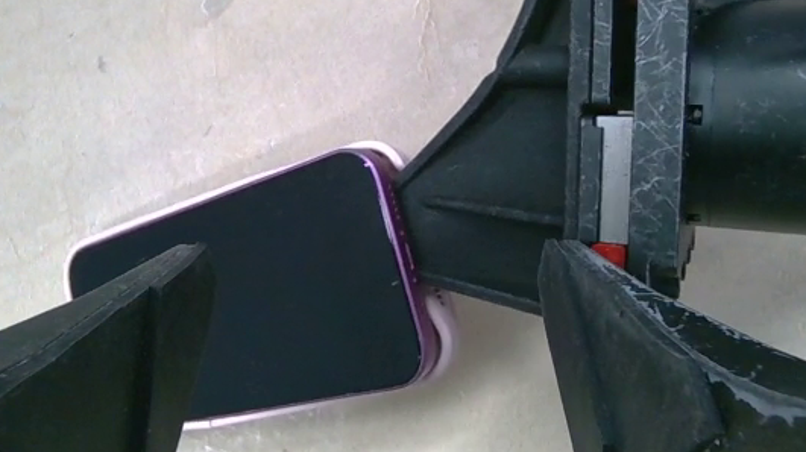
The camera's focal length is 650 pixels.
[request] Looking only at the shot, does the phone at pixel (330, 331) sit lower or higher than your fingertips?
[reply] Lower
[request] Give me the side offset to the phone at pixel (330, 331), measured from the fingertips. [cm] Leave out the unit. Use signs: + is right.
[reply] -1.7
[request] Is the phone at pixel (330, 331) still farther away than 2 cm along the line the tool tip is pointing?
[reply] No
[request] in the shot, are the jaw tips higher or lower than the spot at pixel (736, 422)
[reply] Higher
